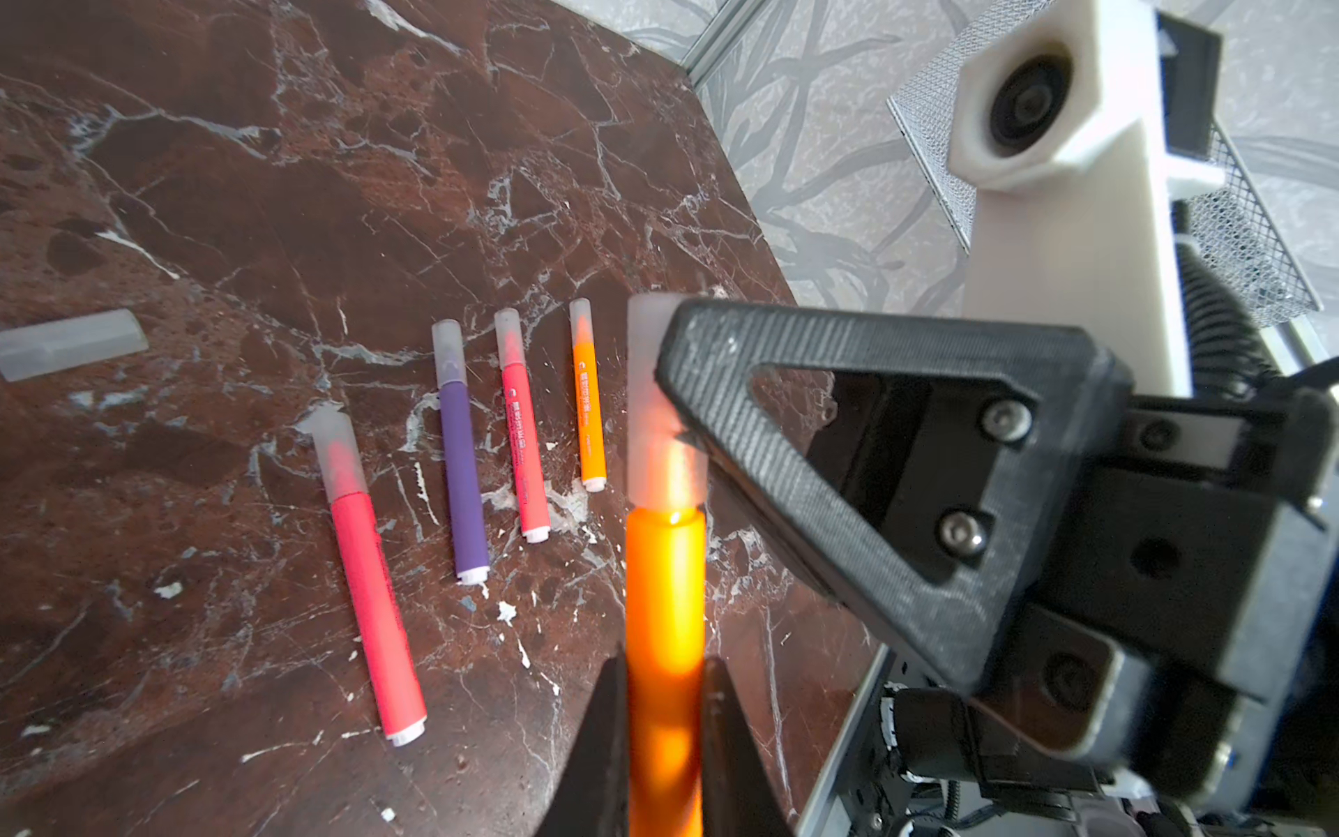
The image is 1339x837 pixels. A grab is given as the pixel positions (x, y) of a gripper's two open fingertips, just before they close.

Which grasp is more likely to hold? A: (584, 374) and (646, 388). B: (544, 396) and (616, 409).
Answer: B

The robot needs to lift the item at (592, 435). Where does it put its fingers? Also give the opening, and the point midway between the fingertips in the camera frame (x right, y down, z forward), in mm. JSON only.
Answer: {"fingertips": [[559, 385], [602, 395]], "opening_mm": 34, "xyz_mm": [-60, -17, 327]}

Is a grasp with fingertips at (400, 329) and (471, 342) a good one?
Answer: No

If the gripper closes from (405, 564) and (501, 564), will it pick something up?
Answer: No

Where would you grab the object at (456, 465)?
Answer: [[418, 448], [485, 448]]

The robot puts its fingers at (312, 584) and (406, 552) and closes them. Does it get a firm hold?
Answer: Yes

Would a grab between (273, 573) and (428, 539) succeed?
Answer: Yes

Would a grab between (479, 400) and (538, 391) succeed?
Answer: Yes

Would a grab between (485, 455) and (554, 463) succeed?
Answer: Yes

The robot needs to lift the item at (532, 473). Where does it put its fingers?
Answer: [[487, 421], [543, 423]]

